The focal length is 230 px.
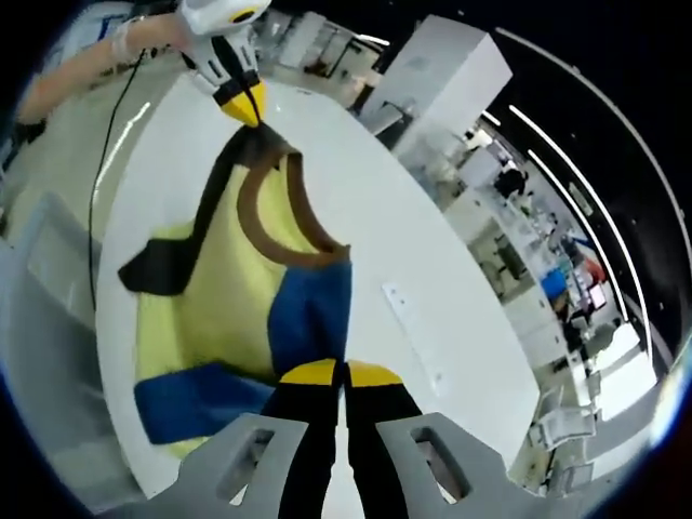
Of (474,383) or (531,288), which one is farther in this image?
(531,288)

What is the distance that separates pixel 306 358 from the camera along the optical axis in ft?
0.436

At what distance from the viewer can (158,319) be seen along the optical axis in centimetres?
24.9

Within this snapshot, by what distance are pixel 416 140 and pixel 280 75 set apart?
15.213 feet

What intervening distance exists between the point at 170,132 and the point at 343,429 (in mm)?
871

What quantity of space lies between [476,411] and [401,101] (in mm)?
3087

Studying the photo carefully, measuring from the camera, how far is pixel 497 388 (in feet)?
1.643

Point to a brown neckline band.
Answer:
[283, 222]

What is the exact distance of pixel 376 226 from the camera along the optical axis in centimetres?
65.3

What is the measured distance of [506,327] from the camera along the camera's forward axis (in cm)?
72.6

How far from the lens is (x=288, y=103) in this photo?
1.011 metres

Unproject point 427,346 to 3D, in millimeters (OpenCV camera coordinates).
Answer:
(197, 195, 476)

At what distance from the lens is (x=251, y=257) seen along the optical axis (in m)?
0.175

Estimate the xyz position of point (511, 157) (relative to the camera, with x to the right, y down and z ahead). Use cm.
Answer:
(350.6, -214.0, 341.2)

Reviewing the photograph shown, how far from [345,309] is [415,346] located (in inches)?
15.45

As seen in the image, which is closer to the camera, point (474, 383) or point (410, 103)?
point (474, 383)

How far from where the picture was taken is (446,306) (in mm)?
595
